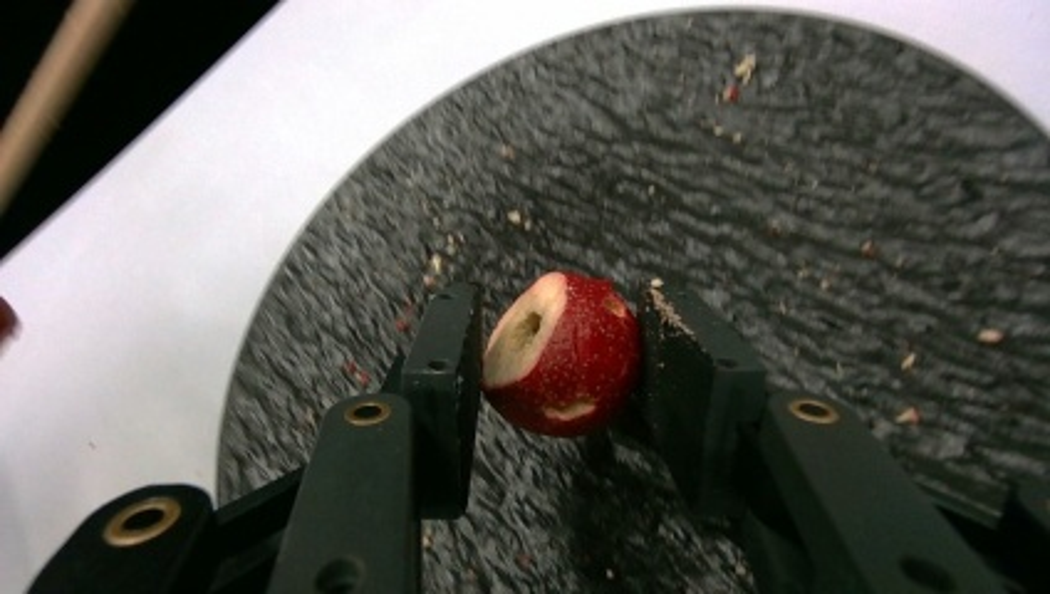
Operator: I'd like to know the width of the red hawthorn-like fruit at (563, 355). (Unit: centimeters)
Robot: 2.6
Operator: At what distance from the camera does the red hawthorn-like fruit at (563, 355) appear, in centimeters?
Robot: 9.0
